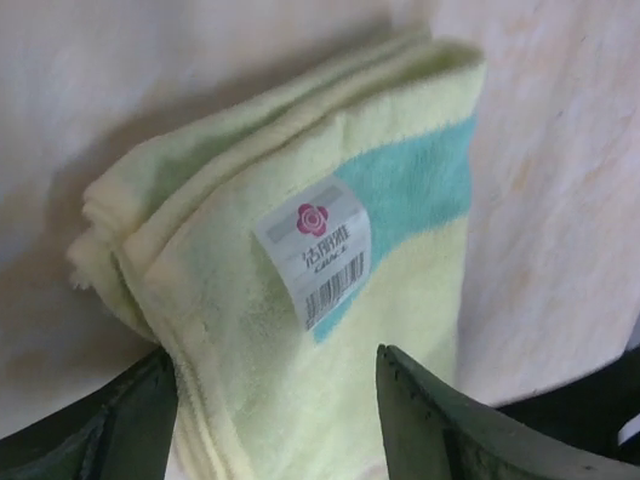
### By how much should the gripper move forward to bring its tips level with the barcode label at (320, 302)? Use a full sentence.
Moving straight along its axis, the tool tip reaches the level of the barcode label at (320, 302) after 1.9 centimeters.

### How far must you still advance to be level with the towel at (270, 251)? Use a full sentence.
Moving straight along its axis, the tool tip reaches the level of the towel at (270, 251) after 1.6 centimeters.

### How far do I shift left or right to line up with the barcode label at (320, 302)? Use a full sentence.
In the left-right direction, the barcode label at (320, 302) is displaced from the claw by 1.4 centimeters to the right.

